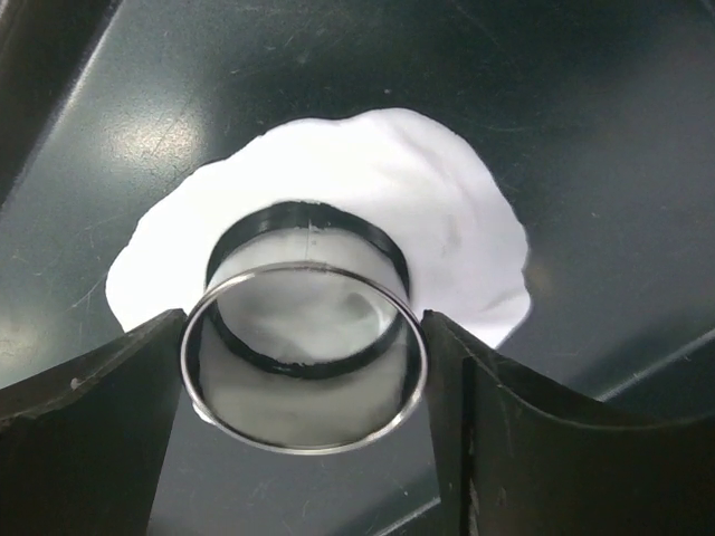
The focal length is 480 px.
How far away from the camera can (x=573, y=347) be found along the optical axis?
180 mm

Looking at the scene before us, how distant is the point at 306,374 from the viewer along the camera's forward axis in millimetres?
174

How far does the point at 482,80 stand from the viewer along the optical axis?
13.1cm

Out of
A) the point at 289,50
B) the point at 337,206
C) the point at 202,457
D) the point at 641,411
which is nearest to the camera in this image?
the point at 289,50

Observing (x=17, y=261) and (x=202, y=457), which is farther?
(x=202, y=457)

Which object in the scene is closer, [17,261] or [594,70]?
[594,70]

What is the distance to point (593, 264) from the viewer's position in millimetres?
162

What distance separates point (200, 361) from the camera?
0.15 meters

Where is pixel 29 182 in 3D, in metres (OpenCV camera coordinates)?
(-0.102, -0.027, 0.140)

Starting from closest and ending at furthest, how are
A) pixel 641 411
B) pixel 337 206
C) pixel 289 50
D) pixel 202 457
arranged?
pixel 289 50, pixel 337 206, pixel 641 411, pixel 202 457

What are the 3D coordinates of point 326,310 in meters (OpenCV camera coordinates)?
(-0.011, 0.015, 0.164)

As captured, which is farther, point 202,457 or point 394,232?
point 202,457

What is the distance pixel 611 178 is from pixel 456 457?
0.315 feet

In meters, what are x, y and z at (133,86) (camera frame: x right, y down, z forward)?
(-0.062, -0.050, 0.127)

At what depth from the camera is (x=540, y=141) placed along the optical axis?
140 mm

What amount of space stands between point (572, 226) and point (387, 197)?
6.0 cm

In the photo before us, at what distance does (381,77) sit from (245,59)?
0.121 feet

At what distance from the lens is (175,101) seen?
13.0 cm

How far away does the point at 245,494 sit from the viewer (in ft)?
0.72

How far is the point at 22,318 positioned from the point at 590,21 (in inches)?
8.03

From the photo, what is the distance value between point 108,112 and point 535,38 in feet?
0.39

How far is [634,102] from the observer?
13.6 centimetres

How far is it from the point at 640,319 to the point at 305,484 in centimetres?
15.2
